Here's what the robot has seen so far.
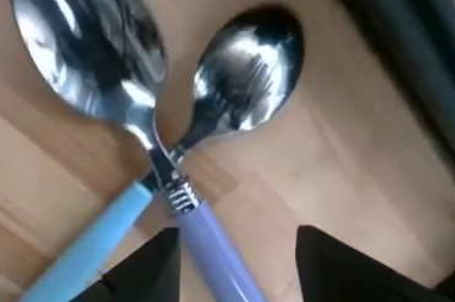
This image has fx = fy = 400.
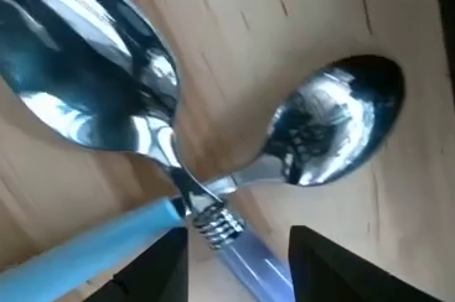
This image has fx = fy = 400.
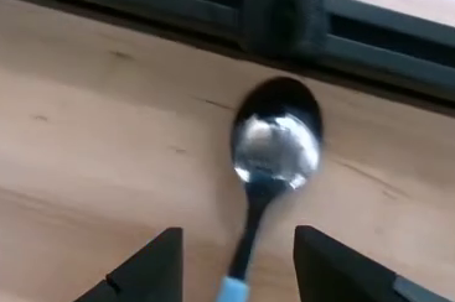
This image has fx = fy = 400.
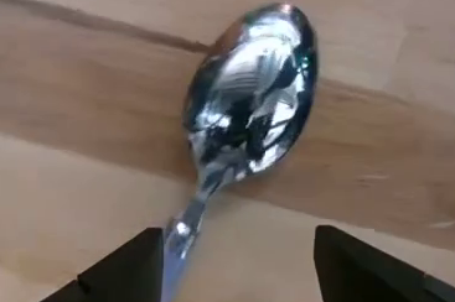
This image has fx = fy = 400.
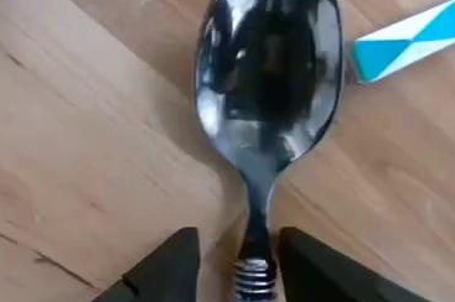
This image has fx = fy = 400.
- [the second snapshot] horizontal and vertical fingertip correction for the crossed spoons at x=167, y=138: 2 cm left / 3 cm up
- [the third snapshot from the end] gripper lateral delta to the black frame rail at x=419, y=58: 6 cm right
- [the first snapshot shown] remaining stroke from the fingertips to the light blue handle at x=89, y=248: 2 cm
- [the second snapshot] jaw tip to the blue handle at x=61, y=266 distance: 5 cm
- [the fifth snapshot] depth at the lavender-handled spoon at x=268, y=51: 9 cm
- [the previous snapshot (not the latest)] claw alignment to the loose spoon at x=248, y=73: 0 cm right / 4 cm up
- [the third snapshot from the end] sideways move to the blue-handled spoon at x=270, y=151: 1 cm right
